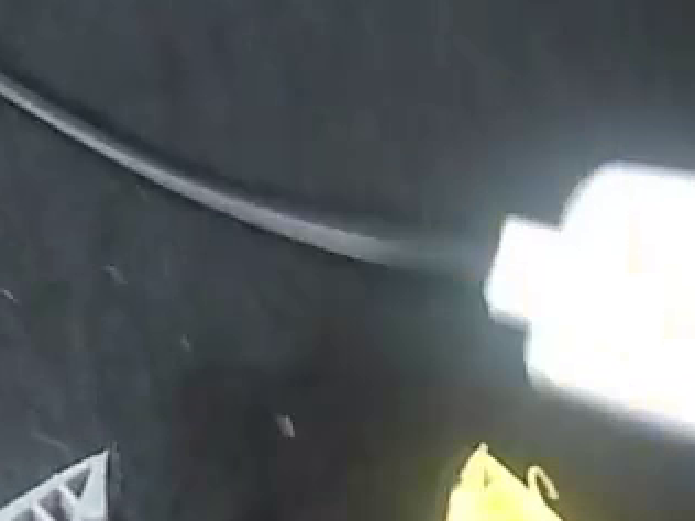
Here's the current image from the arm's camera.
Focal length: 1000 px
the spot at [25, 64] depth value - 0.15 m.
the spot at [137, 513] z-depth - 0.14 m.
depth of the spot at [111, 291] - 0.14 m.
